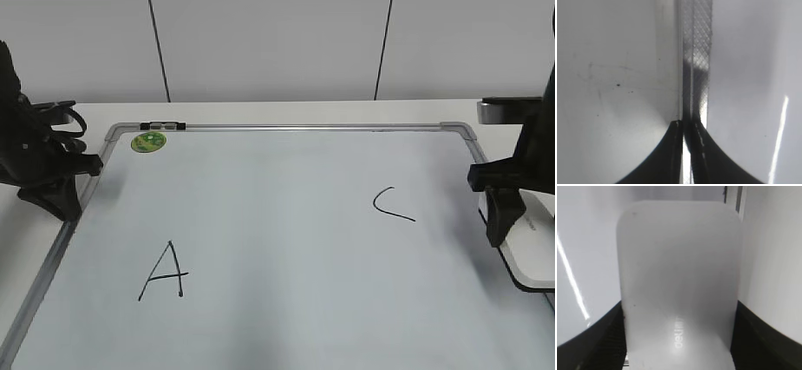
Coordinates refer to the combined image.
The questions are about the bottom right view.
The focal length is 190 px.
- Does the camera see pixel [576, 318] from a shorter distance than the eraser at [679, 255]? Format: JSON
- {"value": false}
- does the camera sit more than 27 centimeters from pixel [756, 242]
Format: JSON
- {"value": false}
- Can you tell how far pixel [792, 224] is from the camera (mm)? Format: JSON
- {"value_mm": 181}
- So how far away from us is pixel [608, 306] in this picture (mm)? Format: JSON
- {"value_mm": 215}
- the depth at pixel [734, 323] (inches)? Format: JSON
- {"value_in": 4.0}
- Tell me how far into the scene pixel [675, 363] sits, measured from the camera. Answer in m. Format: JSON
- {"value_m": 0.112}
